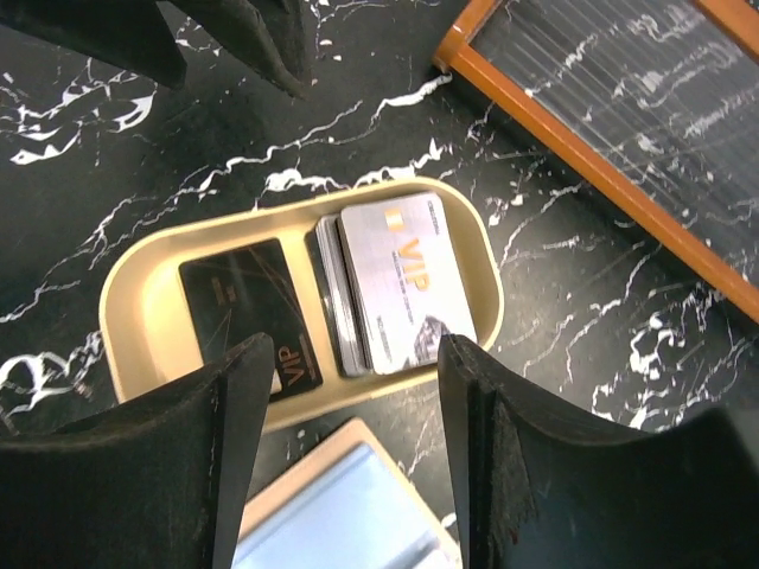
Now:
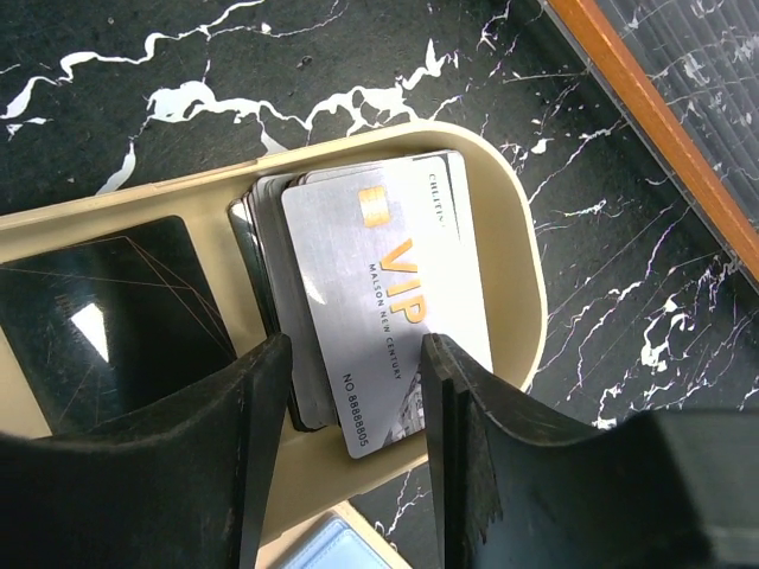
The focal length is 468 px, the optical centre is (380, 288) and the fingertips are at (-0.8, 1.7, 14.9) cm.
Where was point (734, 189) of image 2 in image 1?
[705, 233]
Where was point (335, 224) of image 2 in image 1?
[370, 229]
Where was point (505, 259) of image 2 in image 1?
[475, 262]
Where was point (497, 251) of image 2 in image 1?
[470, 258]
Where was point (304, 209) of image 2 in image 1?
[352, 219]
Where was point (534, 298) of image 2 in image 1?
[493, 287]
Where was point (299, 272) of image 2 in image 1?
[349, 255]
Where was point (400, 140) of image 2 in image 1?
[403, 188]
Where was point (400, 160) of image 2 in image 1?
[403, 199]
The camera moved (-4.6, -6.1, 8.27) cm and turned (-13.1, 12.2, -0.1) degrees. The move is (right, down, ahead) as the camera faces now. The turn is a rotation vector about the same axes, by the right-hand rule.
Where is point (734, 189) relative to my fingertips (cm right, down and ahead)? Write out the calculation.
Match in image 1: (705, 233)
Lens distortion: small
Corrected for the turn = (705, 233) rotated by (13.1, -12.2, 0.1) degrees = (587, 133)
Parallax in x = 587 - 734 = -147 px
Pixels from centre = 587 - 380 = 207 px
Depth = (focal length * move right - pixels from centre * move ahead) / parallax = (468 * (-4.6) - 207 * 8.27) / (-147) = (-2152.8 - 1711.89) / (-147) = -3864.69 / (-147) = 26.3 cm
Right of the camera ≈ 20.2 cm
Down from the camera ≈ -5.7 cm
Offset = (right, down, depth) - fingertips = (20.2, -5.7, 26.3) - (-0.8, 1.7, 14.9) = (21.0, -7.4, 11.4) cm
Between the fingers? no
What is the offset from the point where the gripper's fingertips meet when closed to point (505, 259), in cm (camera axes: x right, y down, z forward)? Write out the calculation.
Match in image 1: (475, 262)
Lens distortion: small
Corrected for the turn = (475, 262) rotated by (13.1, -12.2, 0.1) degrees = (376, 153)
Parallax in x = 376 - 505 = -129 px
Pixels from centre = 376 - 380 = -4 px
Depth = (focal length * move right - pixels from centre * move ahead) / parallax = (468 * (-4.6) - (-4) * 8.27) / (-129) = (-2152.8 - (-33.08)) / (-129) = -2119.72 / (-129) = 16.4 cm
Right of the camera = (x - centre x) * depth / focal length = (505 - 380) * 16.4 / 468 = 4.4 cm
Down from the camera = (y - centre y) * depth / focal length = (259 - 288) * 16.4 / 468 = -1.0 cm
Offset = (right, down, depth) - fingertips = (4.4, -1.0, 16.4) - (-0.8, 1.7, 14.9) = (5.2, -2.7, 1.5) cm
Between the fingers? no
